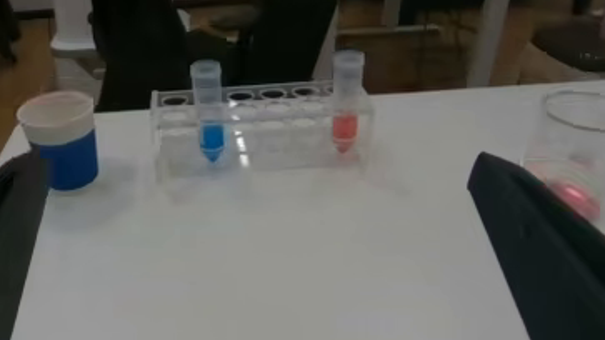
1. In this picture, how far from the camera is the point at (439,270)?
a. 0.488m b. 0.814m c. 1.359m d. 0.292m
a
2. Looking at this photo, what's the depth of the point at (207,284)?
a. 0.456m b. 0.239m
a
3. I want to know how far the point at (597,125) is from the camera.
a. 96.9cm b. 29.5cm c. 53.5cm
c
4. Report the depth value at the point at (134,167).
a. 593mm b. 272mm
a
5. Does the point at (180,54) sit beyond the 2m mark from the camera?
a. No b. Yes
a
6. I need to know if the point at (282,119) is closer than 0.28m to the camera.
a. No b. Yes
a
